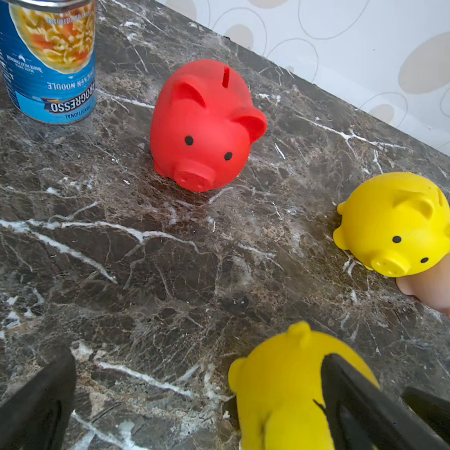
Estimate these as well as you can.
I need to point straight at the blue-labelled tin can. How much left/right, how much up/down in cm? Answer: 11.4 cm left and 12.3 cm up
How far should you strafe to line up with the red piggy bank in cm? Answer: 1.0 cm right
How far sideways must you move the gripper to be aligned with the yellow pig at (399,232) in cm? Answer: 20.9 cm right
Teleop check — nudging the hand 10 cm forward, would it still be short of the red piggy bank? Return a boolean. Answer: True
Question for the scene: gripper goes 40 cm ahead in its facing direction — is the yellow pig at (399,232) still beyond it? Return a boolean. Answer: False
Question for the scene: gripper goes 10 cm ahead in its facing direction — is the blue-labelled tin can still beyond it? Return a boolean. Answer: True
how much up/down does the arm need to go, in the gripper's own frame, to face the red piggy bank straight on
(Unit: cm) Answer: 6.1 cm up
